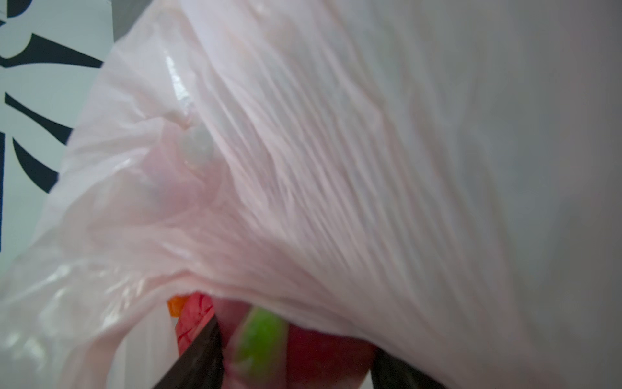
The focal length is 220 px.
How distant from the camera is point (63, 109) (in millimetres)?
380

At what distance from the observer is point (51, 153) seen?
363 mm

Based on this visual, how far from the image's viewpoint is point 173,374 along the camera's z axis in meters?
0.062

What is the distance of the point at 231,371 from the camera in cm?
7.7

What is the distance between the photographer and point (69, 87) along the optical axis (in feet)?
1.278

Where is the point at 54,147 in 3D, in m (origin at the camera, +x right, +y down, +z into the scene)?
(-0.412, -0.078, 0.367)

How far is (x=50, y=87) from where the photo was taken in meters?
0.370

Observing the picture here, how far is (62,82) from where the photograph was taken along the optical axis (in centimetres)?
38.3

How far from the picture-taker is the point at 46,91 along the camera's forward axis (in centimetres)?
36.6

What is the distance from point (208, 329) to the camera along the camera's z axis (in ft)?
0.253
